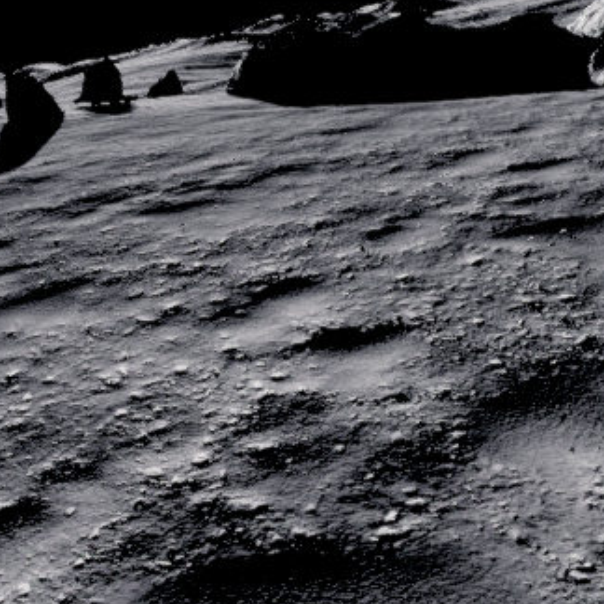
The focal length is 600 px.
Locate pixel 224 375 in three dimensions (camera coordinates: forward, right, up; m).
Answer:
(3.60, -0.48, -0.46)

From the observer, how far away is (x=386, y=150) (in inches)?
343

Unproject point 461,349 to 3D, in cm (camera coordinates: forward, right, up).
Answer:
(364, 90, -30)

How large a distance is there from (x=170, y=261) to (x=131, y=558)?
3686 millimetres

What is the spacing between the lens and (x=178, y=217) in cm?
699

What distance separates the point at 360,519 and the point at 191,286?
3.03m

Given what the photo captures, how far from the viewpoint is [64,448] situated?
9.92 feet

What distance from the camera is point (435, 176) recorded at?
7194 millimetres

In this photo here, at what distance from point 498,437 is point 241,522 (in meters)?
1.27

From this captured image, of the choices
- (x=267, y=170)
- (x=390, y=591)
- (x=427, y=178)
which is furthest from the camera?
(x=267, y=170)

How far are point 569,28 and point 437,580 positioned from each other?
23638mm

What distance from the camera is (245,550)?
2.28 m

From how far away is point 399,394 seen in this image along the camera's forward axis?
10.7 feet

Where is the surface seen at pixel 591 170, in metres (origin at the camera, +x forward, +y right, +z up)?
(6.64, 2.76, 1.20)

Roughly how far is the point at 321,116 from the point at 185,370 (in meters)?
9.39

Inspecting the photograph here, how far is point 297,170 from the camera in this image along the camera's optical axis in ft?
27.2

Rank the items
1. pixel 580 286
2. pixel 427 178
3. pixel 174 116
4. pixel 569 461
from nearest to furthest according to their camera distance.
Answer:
pixel 569 461 → pixel 580 286 → pixel 427 178 → pixel 174 116

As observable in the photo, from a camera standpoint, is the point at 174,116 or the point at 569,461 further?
the point at 174,116

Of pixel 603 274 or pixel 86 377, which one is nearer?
pixel 86 377

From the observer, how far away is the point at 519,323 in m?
3.84

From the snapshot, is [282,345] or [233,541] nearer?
[233,541]

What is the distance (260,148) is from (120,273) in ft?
16.6

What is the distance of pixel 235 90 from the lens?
20.1 meters
